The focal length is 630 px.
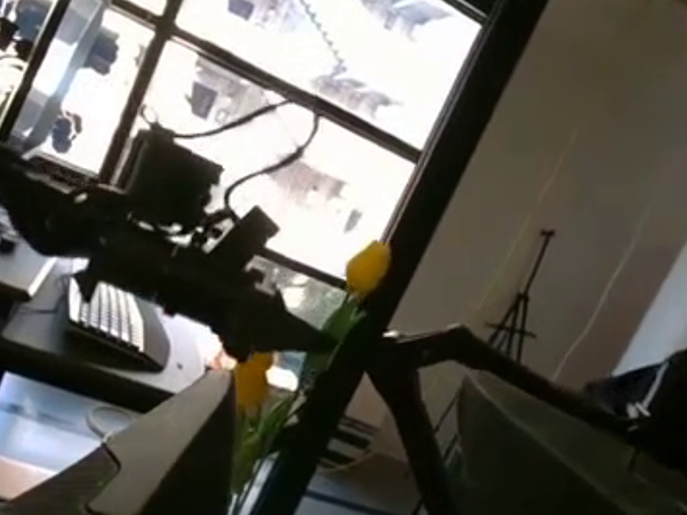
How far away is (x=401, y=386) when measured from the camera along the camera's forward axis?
0.69m

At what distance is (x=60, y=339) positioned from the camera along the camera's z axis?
3.231 feet

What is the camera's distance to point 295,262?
12.245 feet

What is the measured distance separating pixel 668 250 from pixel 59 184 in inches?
143.31

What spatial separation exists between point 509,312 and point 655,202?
0.96 metres

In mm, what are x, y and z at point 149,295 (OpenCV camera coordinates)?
(-153, 30, 480)

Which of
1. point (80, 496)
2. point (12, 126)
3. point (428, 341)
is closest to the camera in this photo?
point (80, 496)

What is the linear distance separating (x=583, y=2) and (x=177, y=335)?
301.9cm

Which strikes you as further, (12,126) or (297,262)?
(297,262)

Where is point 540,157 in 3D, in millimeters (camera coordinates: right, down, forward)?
(1043, -528, 3478)

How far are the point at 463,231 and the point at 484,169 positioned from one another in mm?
348

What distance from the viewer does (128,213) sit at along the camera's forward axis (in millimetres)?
474

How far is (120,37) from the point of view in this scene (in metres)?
3.19

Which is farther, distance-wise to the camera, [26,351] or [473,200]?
[473,200]

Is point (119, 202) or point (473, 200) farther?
point (473, 200)

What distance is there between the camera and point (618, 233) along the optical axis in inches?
139.32

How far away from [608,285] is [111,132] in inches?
111.23

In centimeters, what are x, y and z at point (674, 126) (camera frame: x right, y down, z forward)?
(173.5, -68.5, 349.1)

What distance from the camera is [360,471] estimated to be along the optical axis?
328.0 cm

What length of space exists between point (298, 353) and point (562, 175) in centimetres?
325.2

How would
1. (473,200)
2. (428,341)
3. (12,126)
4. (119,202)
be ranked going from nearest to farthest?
(119,202)
(428,341)
(12,126)
(473,200)

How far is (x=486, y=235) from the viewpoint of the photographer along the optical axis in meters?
3.52

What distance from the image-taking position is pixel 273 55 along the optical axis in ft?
11.15
